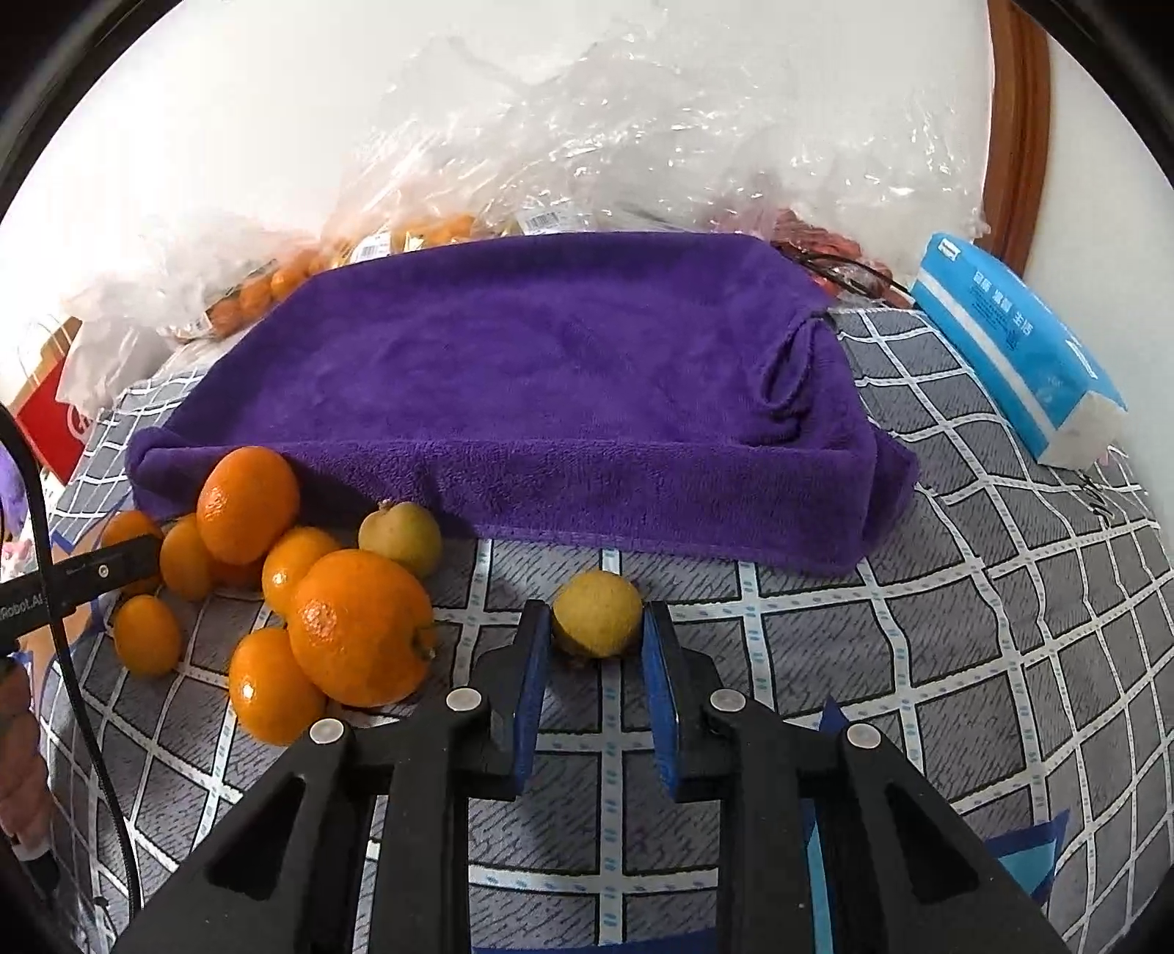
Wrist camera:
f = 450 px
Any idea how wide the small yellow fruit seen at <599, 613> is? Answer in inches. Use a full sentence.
The estimated width of the small yellow fruit seen at <599, 613> is 0.9 inches.
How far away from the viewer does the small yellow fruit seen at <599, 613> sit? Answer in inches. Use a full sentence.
The distance between the lens and the small yellow fruit seen at <599, 613> is 4.3 inches.
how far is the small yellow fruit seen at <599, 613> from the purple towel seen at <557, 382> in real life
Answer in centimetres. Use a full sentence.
Measured in 3D, the distance from the purple towel seen at <557, 382> to the small yellow fruit seen at <599, 613> is 12.0 centimetres.
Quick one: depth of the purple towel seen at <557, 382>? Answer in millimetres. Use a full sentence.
The purple towel seen at <557, 382> appears at a camera distance of 196 millimetres.
